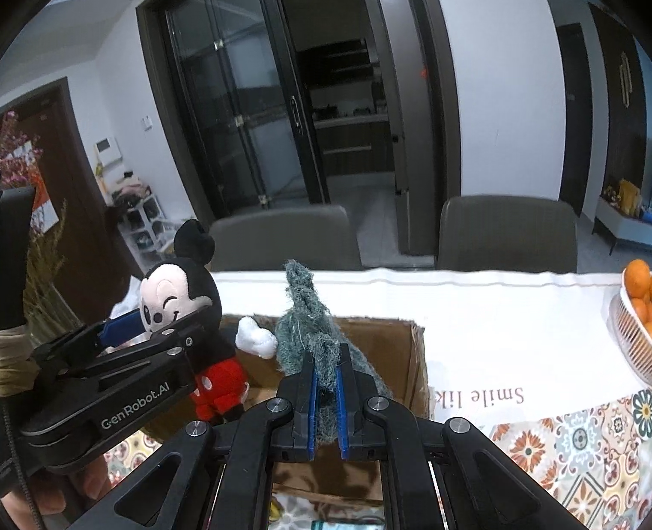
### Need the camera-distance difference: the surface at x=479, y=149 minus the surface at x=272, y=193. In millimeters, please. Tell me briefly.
Looks like -551 mm.

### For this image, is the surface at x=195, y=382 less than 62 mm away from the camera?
no

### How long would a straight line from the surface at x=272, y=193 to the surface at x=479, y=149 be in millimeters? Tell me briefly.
Around 1153 mm, point to point.

